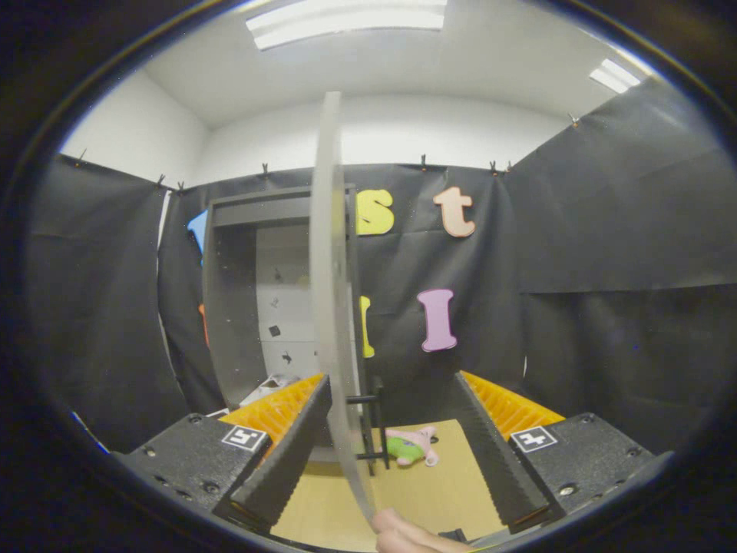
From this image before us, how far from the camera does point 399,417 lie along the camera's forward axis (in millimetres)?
998

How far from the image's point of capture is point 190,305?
0.96 metres

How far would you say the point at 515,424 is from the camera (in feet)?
0.26

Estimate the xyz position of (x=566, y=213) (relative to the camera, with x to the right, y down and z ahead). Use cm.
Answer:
(78.6, -30.0, 71.9)

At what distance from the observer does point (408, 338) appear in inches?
41.25

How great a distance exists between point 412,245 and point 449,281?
0.25 meters

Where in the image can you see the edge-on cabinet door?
(333, 308)

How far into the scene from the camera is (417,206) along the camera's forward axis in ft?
3.64

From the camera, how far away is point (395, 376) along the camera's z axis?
1025 mm

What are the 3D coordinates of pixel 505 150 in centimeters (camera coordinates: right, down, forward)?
(80.8, -88.6, 113.8)

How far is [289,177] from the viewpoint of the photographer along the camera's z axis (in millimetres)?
1128

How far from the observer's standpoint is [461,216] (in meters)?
1.09

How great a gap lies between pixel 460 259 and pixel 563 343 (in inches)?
25.81

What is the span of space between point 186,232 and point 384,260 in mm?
1051

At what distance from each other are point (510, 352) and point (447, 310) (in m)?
0.41

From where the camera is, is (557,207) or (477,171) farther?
(477,171)

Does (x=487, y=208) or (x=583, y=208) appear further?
(x=487, y=208)

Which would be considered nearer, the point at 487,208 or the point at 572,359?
the point at 572,359
